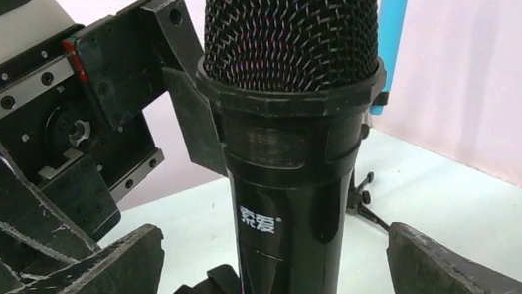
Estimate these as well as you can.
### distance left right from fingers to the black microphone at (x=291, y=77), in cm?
0.4 to the right

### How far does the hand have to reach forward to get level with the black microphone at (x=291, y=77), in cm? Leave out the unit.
0.8

